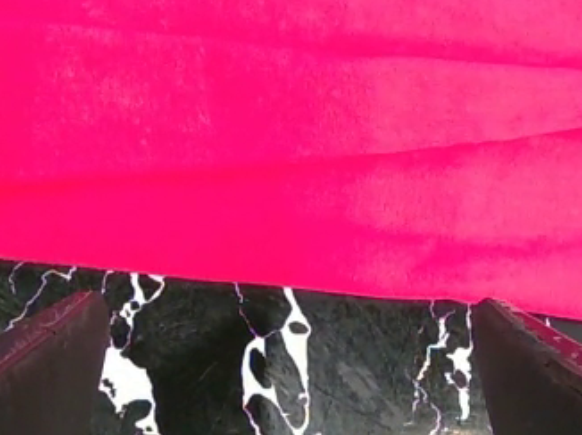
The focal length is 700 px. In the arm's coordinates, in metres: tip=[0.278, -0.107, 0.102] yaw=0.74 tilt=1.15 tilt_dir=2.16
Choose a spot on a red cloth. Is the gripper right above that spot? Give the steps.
Red cloth: pixel (520, 50)
Going straight down, the gripper lands at: (203, 353)
Gap right in the image ~ 0.130 m
Gap up in the image ~ 0.135 m
Image right, in the arm's axes = (cos(yaw), sin(yaw)) = (cos(0.74), sin(0.74)) = (0.738, 0.674)
Image up, in the arm's axes = (-sin(yaw), cos(yaw)) = (-0.674, 0.738)
Move = gap right * image right + gap up * image up = 0.130 * (0.738, 0.674) + 0.135 * (-0.674, 0.738) = (0.005, 0.187) m
Goal = tip + move = (0.278, -0.107) + (0.005, 0.187) = (0.283, 0.080) m
Distance to move = sqrt(0.005**2 + 0.187**2) = 0.187 m
Lined up (within 0.02 m)? 0.187 >= 0.02, so no
